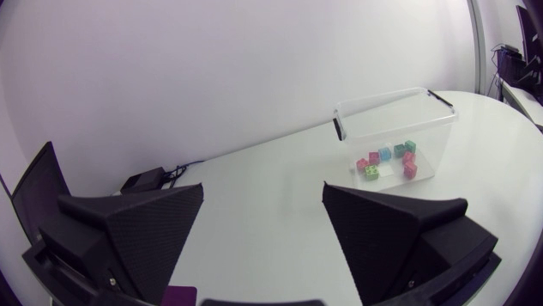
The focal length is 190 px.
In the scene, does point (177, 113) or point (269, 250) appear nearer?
point (269, 250)

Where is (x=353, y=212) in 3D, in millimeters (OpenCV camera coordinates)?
(35, 26, 76)

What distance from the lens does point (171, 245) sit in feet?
0.221

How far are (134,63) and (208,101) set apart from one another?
364 mm

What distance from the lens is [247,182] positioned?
2.004 feet

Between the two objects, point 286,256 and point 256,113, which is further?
point 256,113

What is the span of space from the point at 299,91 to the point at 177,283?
2.402ft

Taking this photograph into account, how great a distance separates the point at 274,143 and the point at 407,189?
51.1 cm

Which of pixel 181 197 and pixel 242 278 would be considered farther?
pixel 242 278

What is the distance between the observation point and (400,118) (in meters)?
0.439

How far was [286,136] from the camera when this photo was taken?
2.575ft

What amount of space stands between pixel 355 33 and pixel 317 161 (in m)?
0.514

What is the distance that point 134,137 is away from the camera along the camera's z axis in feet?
2.399

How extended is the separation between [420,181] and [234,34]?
72.3cm

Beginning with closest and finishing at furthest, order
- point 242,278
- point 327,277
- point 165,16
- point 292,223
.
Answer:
point 327,277 → point 242,278 → point 292,223 → point 165,16

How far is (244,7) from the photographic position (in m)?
0.524

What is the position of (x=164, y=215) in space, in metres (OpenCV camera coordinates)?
(-0.041, 0.025, 0.065)

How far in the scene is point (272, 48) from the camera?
615 millimetres

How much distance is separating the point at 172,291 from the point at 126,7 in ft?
3.144

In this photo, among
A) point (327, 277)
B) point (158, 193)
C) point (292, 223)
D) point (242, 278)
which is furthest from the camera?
point (292, 223)

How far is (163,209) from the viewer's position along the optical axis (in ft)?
0.212

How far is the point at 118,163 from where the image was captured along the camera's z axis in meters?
0.794

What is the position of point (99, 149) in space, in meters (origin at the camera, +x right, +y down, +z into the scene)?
(-0.917, 0.001, 0.736)
